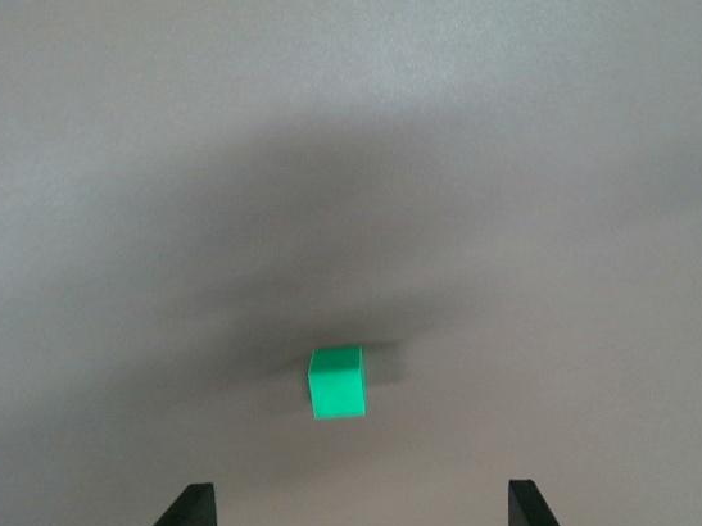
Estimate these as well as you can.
Do you know how wide the bright green cube @ column 338, row 382 is?
1.5 inches
Depth estimate for the bright green cube @ column 338, row 382, please.
13.2 inches
